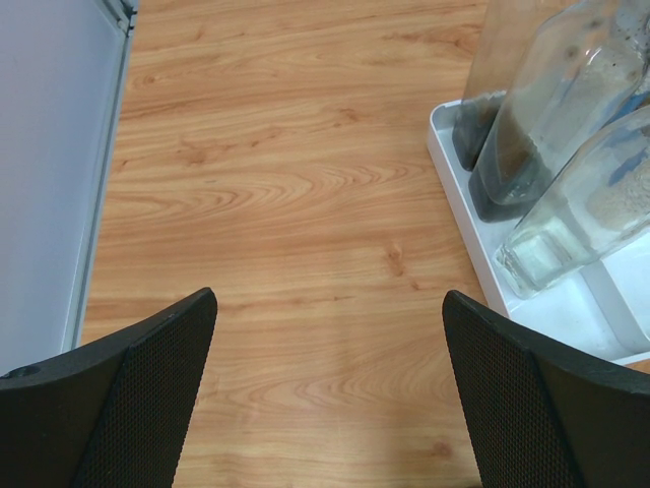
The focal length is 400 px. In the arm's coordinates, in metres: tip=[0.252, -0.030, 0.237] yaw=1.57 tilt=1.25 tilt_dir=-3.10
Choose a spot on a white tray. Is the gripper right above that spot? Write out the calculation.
White tray: pixel (596, 312)
Spot straight below the gripper: (363, 362)
Offset right in the image ≈ 0.207 m
Offset up in the image ≈ 0.040 m
Image right, in the arm's axes = (cos(yaw), sin(yaw)) = (cos(1.57), sin(1.57)) = (0.001, 1.000)
Image up, in the arm's axes = (-sin(yaw), cos(yaw)) = (-1.000, 0.001)
Move = offset right × image right + offset up × image up = 0.207 × (0.001, 1.000) + 0.040 × (-1.000, 0.001) = (-0.040, 0.207) m
Goal = tip + move = (0.252, -0.030) + (-0.040, 0.207) = (0.212, 0.177) m
Distance to move = √((-0.040)² + 0.207²) = 0.211 m
Lined up (within 0.02 m)? 0.211 ≥ 0.02, so no
